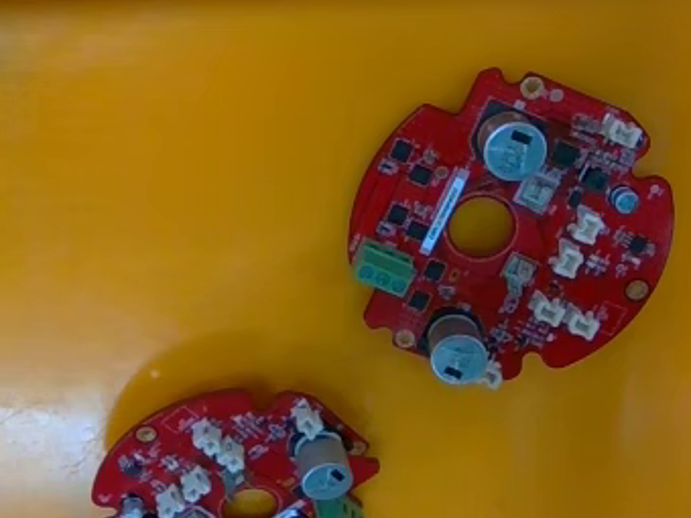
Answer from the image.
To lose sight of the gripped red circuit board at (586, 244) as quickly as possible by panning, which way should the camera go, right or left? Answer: Left
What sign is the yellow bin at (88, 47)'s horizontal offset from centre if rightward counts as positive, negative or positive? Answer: Negative
